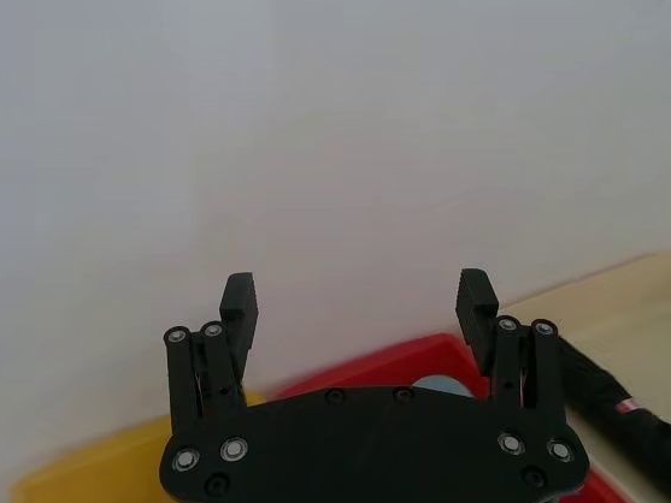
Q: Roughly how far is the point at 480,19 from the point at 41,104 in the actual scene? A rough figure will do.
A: Approximately 27 cm.
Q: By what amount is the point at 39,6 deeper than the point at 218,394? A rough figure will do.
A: Approximately 8 cm.
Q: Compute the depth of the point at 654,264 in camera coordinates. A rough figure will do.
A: Approximately 56 cm.
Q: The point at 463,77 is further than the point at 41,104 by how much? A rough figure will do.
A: Approximately 10 cm.
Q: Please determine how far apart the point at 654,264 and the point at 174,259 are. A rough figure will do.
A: Approximately 55 cm.
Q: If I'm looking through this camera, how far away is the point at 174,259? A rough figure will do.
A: Approximately 31 cm.
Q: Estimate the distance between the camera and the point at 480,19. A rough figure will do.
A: Approximately 31 cm.
